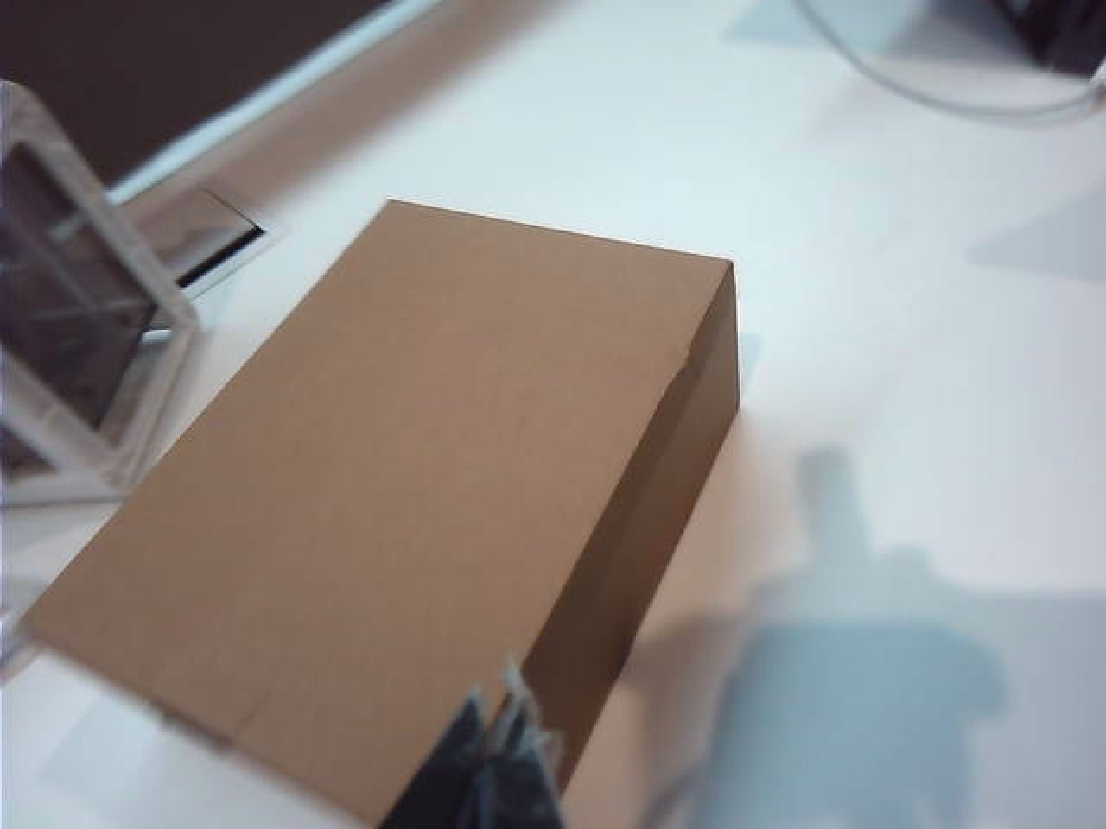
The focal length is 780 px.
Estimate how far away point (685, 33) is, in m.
0.579
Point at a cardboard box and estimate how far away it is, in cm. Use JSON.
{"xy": [396, 518], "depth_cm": 25.5}
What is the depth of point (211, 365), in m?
0.459
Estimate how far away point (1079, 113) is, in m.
0.438
